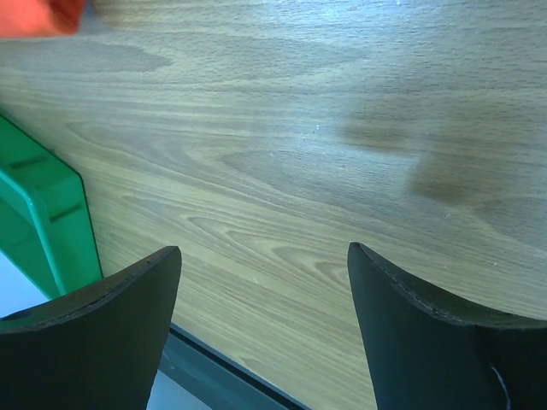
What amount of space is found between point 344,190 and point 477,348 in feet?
0.462

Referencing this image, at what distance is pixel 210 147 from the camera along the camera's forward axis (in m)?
0.238

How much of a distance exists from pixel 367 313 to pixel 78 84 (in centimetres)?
31.1

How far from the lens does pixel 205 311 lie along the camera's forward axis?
360 mm

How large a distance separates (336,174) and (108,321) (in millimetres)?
138

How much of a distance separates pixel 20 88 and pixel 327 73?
371mm

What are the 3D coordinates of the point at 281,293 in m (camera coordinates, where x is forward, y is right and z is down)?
(0.269, 0.005, 0.068)

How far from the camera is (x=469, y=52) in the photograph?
13.0cm

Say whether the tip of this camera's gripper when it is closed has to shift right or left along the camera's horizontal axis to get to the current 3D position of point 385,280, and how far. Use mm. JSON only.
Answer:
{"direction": "right", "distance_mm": 38}

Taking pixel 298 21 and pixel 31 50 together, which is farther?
pixel 31 50

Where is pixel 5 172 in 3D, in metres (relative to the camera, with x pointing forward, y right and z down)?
(0.339, -0.274, -0.035)

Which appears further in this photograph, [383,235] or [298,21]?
[383,235]

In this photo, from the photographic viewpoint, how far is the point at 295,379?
1.052 feet

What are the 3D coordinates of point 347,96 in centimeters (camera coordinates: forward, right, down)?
(16.6, 3.6, -5.5)

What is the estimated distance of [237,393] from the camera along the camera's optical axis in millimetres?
411

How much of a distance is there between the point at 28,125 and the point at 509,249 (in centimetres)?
48.7

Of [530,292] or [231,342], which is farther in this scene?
[231,342]

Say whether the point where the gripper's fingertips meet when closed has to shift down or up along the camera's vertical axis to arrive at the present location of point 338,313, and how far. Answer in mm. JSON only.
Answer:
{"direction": "down", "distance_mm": 57}

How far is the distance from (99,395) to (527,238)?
0.565 ft

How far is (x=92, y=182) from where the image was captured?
371 mm

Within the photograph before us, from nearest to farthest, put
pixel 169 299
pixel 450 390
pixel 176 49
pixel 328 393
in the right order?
1. pixel 450 390
2. pixel 169 299
3. pixel 176 49
4. pixel 328 393

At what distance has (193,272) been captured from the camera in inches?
13.18

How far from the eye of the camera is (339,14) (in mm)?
150

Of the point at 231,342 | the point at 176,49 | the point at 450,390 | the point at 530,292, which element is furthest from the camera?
the point at 231,342

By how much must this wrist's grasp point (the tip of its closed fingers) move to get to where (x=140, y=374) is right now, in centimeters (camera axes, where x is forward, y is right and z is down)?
(-4.4, -3.7, 3.3)

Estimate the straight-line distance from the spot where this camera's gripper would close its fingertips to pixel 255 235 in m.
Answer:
0.105

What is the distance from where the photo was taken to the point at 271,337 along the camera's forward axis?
0.309 m
